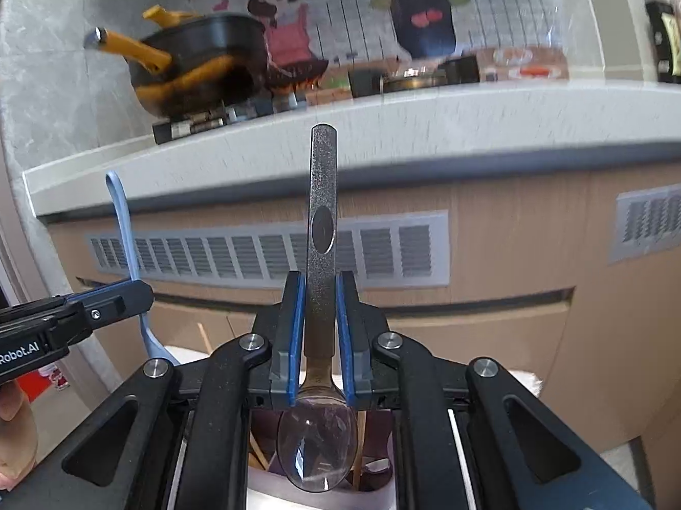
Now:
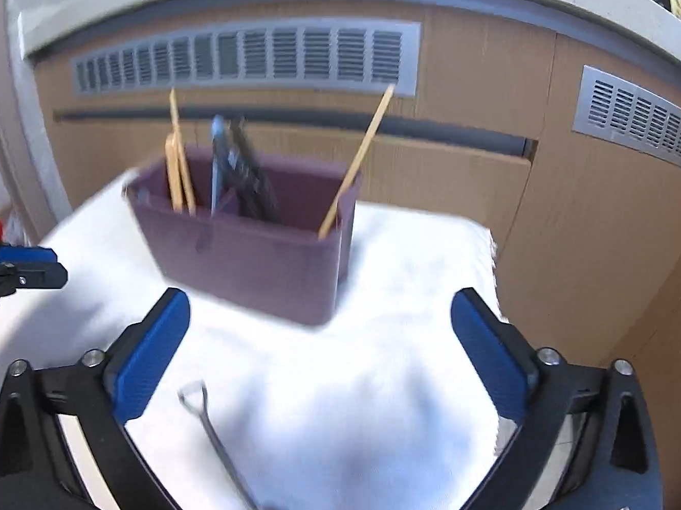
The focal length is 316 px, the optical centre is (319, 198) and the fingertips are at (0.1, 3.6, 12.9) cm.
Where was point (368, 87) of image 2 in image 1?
[400, 281]
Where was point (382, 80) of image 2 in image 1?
[414, 274]
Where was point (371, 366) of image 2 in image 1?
out of view
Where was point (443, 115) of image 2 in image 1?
[479, 293]
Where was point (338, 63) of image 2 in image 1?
[366, 264]
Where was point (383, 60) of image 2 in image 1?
[413, 255]
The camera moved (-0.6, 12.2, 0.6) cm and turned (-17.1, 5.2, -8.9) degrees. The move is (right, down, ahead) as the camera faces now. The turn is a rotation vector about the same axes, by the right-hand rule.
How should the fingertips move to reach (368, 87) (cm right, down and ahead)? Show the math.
Match in image 1: (400, 281)
Lens distortion: too large to triangulate
Depth by eye: about 32.7 cm
Right of the camera: about 5.3 cm
Down from the camera: about -12.2 cm
From the fingertips = (right, down, depth) - fingertips = (5.3, -12.2, 32.7) - (0.1, 3.6, 12.9) = (5.2, -15.8, 19.8) cm
Between the fingers? no
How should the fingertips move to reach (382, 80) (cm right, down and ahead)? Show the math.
Match in image 1: (414, 274)
Lens distortion: too large to triangulate
Depth by eye: about 31.9 cm
Right of the camera: about 6.8 cm
Down from the camera: about -12.7 cm
From the fingertips = (right, down, depth) - fingertips = (6.8, -12.7, 31.9) - (0.1, 3.6, 12.9) = (6.7, -16.3, 19.0) cm
Between the fingers? no
